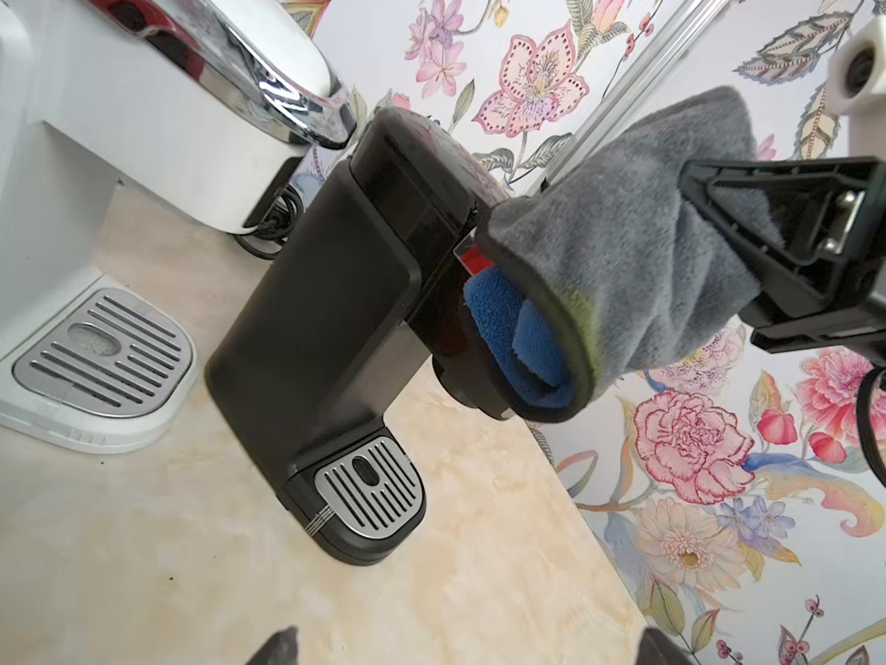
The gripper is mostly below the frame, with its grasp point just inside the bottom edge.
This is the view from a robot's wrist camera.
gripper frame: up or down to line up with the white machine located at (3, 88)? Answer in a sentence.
Move the gripper up.
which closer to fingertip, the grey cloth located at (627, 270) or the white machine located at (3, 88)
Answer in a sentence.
That's the grey cloth.
